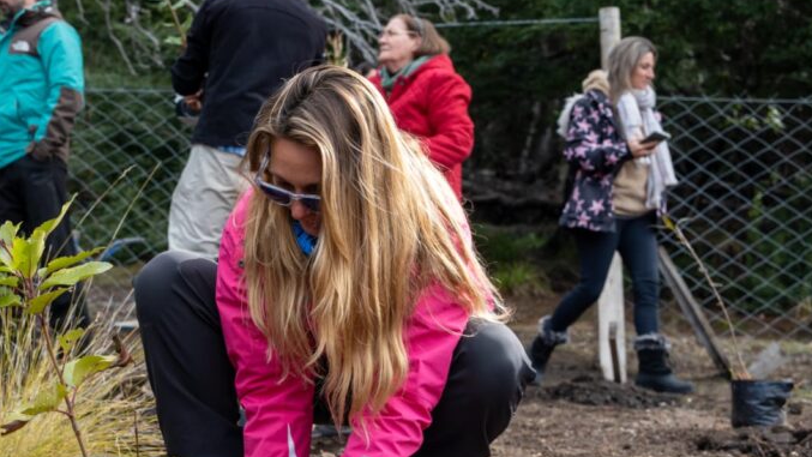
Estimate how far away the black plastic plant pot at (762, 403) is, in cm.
466.4
